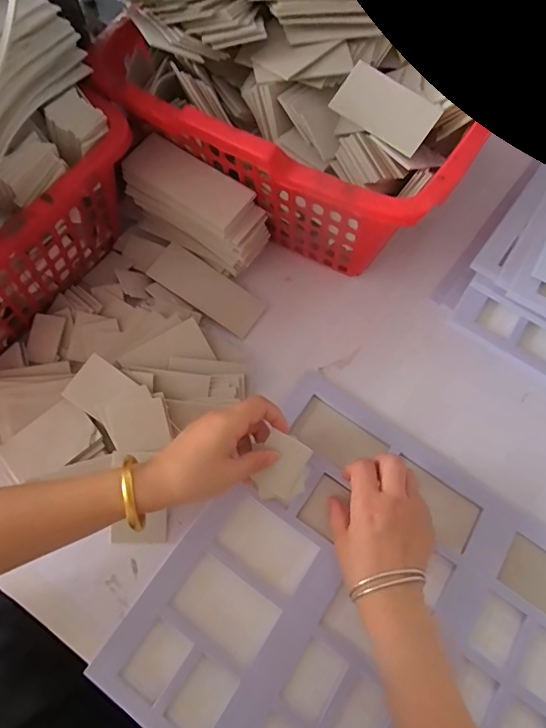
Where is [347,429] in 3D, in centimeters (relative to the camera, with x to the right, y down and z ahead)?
(8.3, 7.3, 47.4)

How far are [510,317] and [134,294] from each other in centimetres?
42.5

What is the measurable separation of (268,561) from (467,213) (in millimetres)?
523

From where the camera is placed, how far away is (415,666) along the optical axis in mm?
326

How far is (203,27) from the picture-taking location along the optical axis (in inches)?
16.43

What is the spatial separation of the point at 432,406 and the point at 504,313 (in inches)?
5.25

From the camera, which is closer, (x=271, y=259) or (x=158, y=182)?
(x=158, y=182)

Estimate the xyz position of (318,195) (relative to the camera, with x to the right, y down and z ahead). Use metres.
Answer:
(0.042, -0.154, 0.391)

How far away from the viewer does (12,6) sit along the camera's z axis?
0.331 metres

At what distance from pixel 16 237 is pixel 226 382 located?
0.743 ft

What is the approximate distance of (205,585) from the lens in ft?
1.313

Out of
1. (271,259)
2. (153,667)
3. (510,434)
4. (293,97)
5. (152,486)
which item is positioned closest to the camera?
(152,486)

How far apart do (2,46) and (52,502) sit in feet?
1.125

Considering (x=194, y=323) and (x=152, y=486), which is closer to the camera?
(x=152, y=486)

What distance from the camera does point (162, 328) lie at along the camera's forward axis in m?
0.452

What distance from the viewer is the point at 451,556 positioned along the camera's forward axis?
1.406ft

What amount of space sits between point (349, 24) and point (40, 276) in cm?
40.5

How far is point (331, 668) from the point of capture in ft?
1.249

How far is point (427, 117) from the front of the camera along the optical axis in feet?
1.366

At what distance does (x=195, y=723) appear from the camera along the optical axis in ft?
1.175

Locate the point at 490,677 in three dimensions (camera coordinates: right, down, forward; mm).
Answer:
(197, 285, 389)

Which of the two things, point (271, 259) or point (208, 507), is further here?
point (271, 259)

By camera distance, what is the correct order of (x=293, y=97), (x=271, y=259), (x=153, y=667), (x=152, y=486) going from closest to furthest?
(x=152, y=486) < (x=153, y=667) < (x=293, y=97) < (x=271, y=259)
